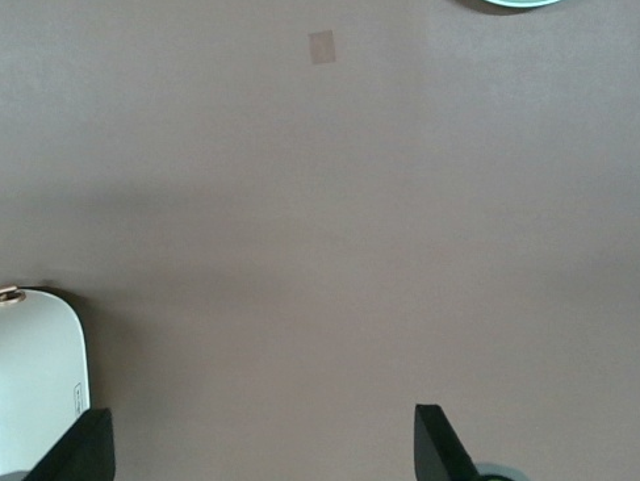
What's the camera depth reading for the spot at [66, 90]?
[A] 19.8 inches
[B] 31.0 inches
A
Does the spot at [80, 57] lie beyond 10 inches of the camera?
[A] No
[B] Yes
B
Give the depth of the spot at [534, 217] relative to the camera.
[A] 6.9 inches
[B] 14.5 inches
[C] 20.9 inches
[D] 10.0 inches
C
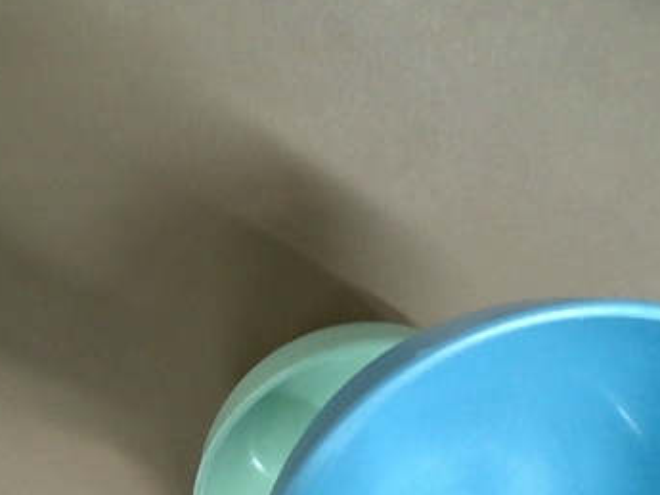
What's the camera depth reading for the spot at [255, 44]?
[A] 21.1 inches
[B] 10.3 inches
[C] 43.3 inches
B
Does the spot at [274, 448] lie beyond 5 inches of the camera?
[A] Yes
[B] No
A
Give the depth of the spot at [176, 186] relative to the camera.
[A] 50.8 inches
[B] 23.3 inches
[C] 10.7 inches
C
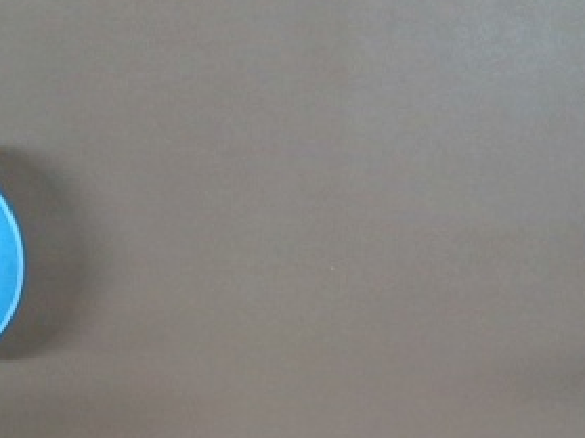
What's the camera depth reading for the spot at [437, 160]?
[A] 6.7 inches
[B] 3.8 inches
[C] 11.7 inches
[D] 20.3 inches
D
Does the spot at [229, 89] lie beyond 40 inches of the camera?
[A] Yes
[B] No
B
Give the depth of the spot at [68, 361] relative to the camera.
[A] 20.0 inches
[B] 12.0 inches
A
